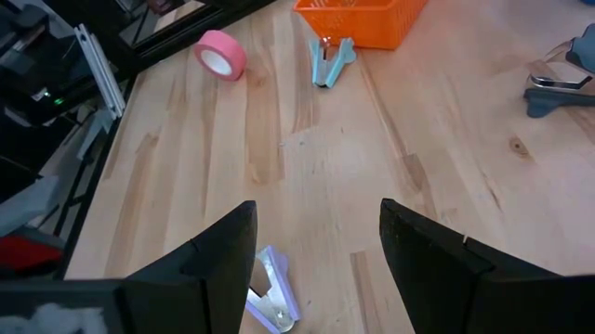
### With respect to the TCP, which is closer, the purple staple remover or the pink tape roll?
purple staple remover

